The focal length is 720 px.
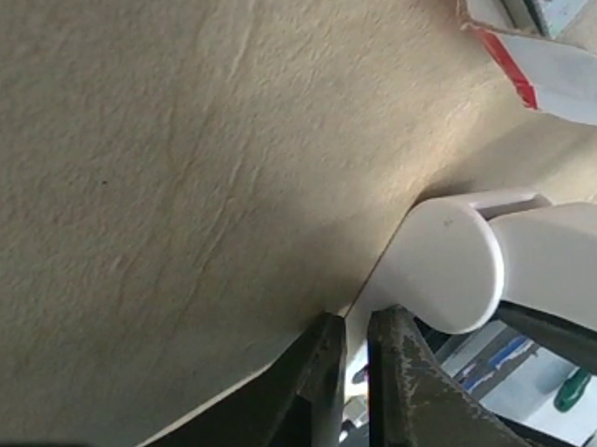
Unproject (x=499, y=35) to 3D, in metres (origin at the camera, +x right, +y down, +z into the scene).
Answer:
(0.024, -0.022, 0.082)

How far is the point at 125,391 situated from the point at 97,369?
12mm

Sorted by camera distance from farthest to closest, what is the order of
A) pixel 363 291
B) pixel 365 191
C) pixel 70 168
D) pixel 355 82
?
pixel 363 291
pixel 365 191
pixel 355 82
pixel 70 168

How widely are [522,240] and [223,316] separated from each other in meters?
0.05

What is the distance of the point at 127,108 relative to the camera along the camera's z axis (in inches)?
2.75

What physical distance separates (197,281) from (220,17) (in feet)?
0.14

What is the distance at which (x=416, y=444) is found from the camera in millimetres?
78

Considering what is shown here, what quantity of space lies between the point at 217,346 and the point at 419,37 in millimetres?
61

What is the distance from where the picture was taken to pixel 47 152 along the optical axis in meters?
0.07

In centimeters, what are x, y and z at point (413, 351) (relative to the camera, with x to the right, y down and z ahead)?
(1.9, 2.1, 11.4)

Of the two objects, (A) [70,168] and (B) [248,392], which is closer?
(A) [70,168]

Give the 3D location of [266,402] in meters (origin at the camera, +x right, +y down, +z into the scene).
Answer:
(-0.004, 0.023, 0.094)

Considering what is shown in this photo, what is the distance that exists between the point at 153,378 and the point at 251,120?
0.05 metres

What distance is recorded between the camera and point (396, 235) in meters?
0.14

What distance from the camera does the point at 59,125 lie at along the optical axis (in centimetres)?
6.6

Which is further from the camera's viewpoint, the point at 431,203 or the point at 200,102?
the point at 431,203

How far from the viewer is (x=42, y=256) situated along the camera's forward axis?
77 millimetres

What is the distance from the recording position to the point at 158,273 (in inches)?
3.72

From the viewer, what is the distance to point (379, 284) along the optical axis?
14.6cm

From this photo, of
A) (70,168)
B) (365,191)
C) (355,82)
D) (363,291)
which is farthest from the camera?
(363,291)

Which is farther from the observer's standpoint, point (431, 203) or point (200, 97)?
point (431, 203)

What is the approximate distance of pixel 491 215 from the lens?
136mm
